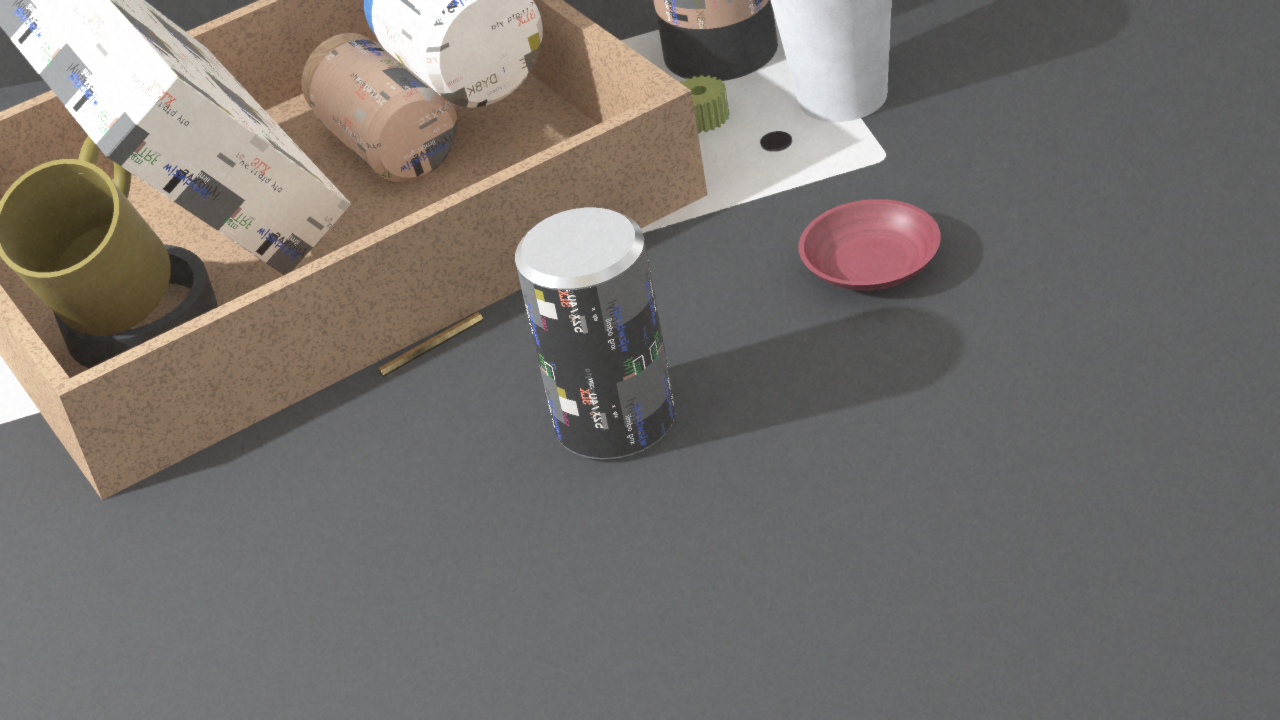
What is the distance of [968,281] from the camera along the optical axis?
1.245 meters

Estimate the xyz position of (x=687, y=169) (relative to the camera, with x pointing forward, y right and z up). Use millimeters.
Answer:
(1327, 28, 113)

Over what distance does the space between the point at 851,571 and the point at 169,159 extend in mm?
430

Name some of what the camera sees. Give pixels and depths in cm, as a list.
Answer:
- jar [378, 107]: 136.0 cm
- can [596, 332]: 111.5 cm

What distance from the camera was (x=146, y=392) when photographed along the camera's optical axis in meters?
1.193

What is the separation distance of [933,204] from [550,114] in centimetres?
27.2

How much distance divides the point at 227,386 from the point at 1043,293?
451 mm

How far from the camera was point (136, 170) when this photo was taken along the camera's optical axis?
1192 millimetres

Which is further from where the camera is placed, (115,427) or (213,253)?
(213,253)

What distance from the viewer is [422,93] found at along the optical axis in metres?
1.367

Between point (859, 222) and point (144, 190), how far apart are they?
0.472 metres

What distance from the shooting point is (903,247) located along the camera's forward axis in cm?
127.1

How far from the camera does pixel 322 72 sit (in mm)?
1410

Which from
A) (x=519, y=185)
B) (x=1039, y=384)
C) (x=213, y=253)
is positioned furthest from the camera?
(x=213, y=253)

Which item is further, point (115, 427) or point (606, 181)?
point (606, 181)

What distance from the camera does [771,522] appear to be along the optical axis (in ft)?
3.674

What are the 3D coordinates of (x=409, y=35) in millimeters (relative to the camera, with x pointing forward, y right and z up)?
(1346, -139, 196)

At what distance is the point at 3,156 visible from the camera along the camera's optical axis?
140.4cm
